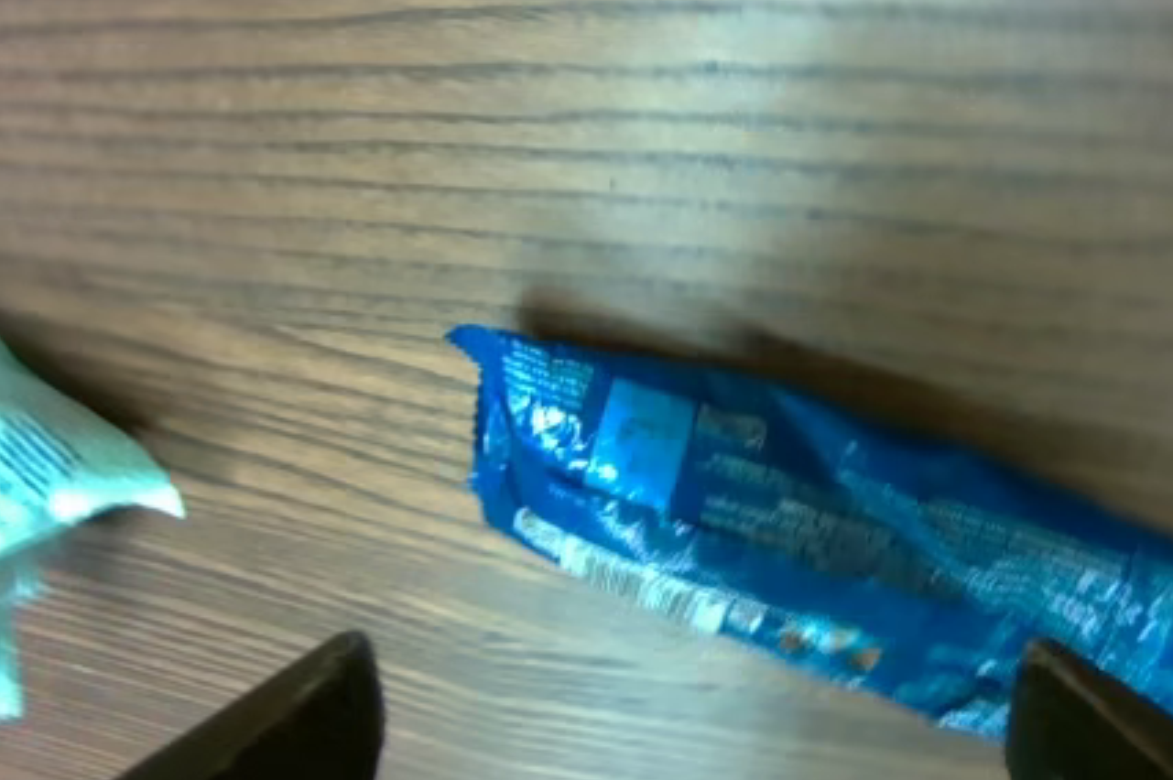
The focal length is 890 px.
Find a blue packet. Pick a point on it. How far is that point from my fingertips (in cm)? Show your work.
Where the fingertips would meet: at (687, 686), depth ≈ 9.5 cm
Blue packet: at (822, 536), depth ≈ 16.9 cm
Ahead = object depth − fingertip depth = 16.9 − 9.5 = 7.4 cm
Right of the fingertips ≈ 2.5 cm
Down from the fingertips ≈ -0.1 cm
Straight-line distance = √(ahead² + right² + down²) = √(7.4² + 2.5² + (-0.1)²) = 7.8 cm
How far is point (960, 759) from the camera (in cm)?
21.3
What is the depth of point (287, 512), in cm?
23.0
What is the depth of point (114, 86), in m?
0.21
